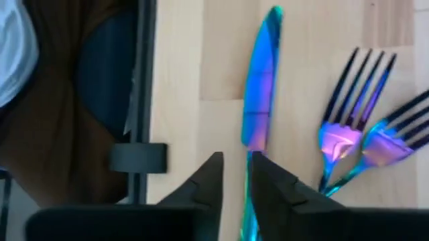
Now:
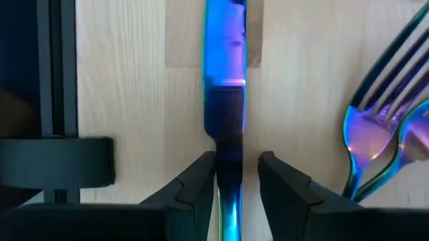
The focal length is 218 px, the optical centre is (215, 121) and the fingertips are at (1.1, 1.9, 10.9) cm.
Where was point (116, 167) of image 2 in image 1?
[168, 162]
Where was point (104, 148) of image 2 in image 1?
[162, 150]
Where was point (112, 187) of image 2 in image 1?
[165, 174]
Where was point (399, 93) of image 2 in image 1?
[358, 111]
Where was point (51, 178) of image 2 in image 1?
[132, 167]
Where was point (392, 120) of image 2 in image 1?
[356, 130]
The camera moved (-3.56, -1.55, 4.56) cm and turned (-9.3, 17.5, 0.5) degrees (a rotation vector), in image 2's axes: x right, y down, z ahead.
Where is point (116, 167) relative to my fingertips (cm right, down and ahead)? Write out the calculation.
Match in image 1: (168, 162)
Lens distortion: small
Corrected for the turn = (168, 162) rotated by (9.3, -17.5, -0.5) degrees = (93, 129)
Parallax in y = 129 - 167 = -38 px
Pixels from centre = 129 - 121 = 8 px
Depth = (focal length · move down - pixels from centre · move ahead) / parallax = (218 · (-1.55) - 8 · 4.56) / (-38) = (-337.9 - 36.48) / (-38) = -374.38 / (-38) = 9.9 cm
Right of the camera = (x - centre x) · depth / focal length = (116 - 215) · 9.9 / 218 = -4.5 cm
Down from the camera = (y - centre y) · depth / focal length = (167 - 121) · 9.9 / 218 = 2.1 cm
From the fingertips = (right, down, depth) - fingertips = (-4.5, 2.1, 9.9) - (1.1, 1.9, 10.9) = (-5.6, 0.2, -1.0) cm
Between the fingers? no
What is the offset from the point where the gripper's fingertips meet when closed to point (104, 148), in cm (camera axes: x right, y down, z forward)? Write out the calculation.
Match in image 1: (162, 150)
Lens distortion: small
Corrected for the turn = (162, 150) rotated by (9.3, -17.5, -0.5) degrees = (84, 116)
Parallax in y = 116 - 148 = -32 px
Pixels from centre = 116 - 121 = -5 px
Depth = (focal length · move down - pixels from centre · move ahead) / parallax = (218 · (-1.55) - (-5) · 4.56) / (-32) = (-337.9 - (-22.8)) / (-32) = -315.1 / (-32) = 9.8 cm
Right of the camera = (x - centre x) · depth / focal length = (104 - 215) · 9.8 / 218 = -5.0 cm
Down from the camera = (y - centre y) · depth / focal length = (148 - 121) · 9.8 / 218 = 1.2 cm
From the fingertips = (right, down, depth) - fingertips = (-5.0, 1.2, 9.8) - (1.1, 1.9, 10.9) = (-6.1, -0.7, -1.1) cm
Between the fingers? no
